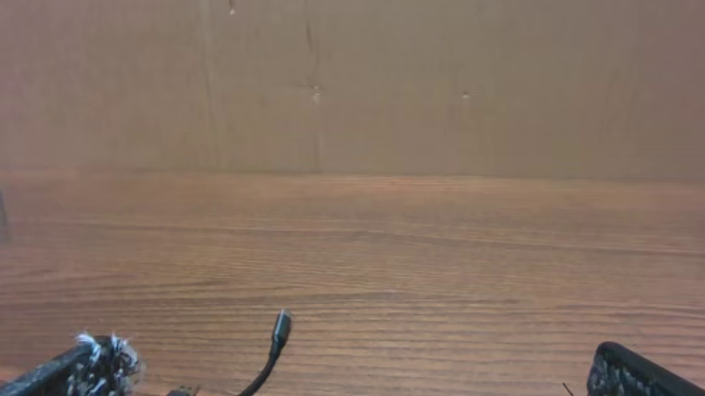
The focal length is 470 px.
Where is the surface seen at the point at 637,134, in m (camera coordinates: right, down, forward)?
(0.346, -0.077, 0.555)

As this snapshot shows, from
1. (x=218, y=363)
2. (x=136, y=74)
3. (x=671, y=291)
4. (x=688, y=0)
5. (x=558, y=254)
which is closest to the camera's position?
(x=218, y=363)

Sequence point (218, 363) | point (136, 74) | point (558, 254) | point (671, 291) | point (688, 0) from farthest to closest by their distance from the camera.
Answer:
point (136, 74), point (688, 0), point (558, 254), point (671, 291), point (218, 363)

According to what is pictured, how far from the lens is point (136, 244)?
510mm

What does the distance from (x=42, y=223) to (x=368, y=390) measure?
46.8cm

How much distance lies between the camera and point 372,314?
38.4 centimetres

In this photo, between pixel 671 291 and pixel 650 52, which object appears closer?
pixel 671 291

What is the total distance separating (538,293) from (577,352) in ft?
0.227

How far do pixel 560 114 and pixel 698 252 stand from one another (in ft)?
0.707

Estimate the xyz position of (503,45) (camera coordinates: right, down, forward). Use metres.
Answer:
(0.178, -0.180, 0.543)

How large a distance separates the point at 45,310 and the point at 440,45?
1.608 feet

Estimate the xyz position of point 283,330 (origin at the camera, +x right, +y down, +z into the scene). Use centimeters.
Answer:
(-5.4, 10.4, 37.1)

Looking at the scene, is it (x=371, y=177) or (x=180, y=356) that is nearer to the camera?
(x=180, y=356)

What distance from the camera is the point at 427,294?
15.85 inches

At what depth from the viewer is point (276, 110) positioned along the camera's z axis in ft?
2.068

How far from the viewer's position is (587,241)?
0.461 metres

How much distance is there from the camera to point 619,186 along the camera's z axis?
565 mm

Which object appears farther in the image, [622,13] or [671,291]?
[622,13]

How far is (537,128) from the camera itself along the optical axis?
576mm

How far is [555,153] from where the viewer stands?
0.584 metres

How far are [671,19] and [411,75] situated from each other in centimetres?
29.1

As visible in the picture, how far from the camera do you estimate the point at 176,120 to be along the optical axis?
2.178 ft

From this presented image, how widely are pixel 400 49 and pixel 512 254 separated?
28.1cm
